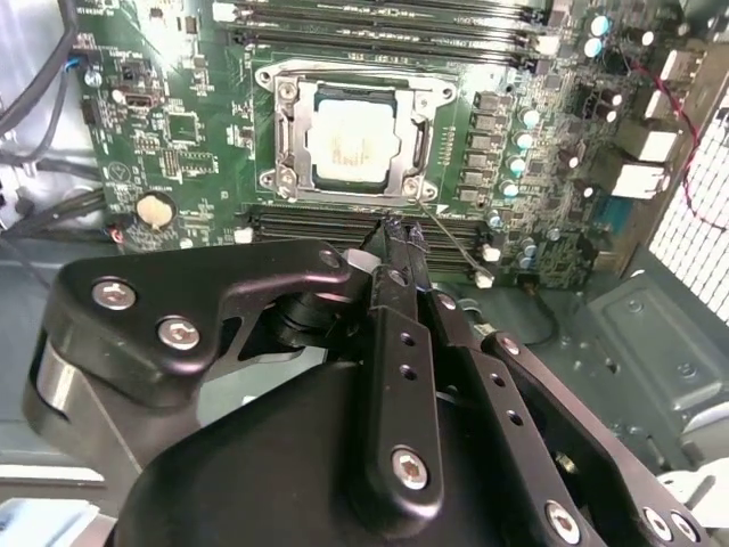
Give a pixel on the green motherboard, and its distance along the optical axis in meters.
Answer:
(172,137), 0.245 metres
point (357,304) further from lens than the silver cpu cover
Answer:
no
